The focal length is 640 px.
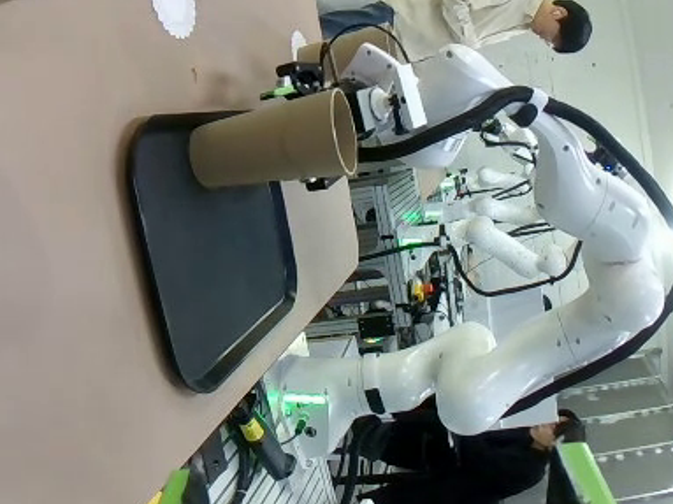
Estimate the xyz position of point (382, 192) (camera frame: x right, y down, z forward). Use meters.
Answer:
(0.193, -0.255, 2.711)

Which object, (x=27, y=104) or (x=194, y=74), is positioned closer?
(x=27, y=104)

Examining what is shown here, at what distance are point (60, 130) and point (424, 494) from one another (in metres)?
2.512

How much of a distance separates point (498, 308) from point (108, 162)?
236.5 cm

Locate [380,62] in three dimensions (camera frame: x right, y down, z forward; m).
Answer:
(0.050, -0.225, 0.733)

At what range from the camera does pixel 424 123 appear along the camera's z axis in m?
0.763

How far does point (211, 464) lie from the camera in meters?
0.841

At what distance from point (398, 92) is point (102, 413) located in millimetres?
479

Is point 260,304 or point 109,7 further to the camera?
point 260,304

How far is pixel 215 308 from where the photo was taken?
0.652 meters

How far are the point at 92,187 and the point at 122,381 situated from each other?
6.11 inches

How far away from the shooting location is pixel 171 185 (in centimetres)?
59.2

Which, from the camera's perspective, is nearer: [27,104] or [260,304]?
[27,104]

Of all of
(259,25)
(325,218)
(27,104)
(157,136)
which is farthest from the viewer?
(325,218)

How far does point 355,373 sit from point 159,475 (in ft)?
2.105

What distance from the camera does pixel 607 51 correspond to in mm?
4855

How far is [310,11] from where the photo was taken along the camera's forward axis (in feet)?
3.671

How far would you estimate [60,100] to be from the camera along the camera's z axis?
44.5 centimetres

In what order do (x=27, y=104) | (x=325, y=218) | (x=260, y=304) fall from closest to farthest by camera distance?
(x=27, y=104), (x=260, y=304), (x=325, y=218)

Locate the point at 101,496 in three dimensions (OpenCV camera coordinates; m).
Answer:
(-0.177, 0.181, 0.431)

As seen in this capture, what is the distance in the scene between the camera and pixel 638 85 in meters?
4.855

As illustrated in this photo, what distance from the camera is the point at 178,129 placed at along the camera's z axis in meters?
0.614

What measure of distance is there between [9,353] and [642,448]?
4.967m
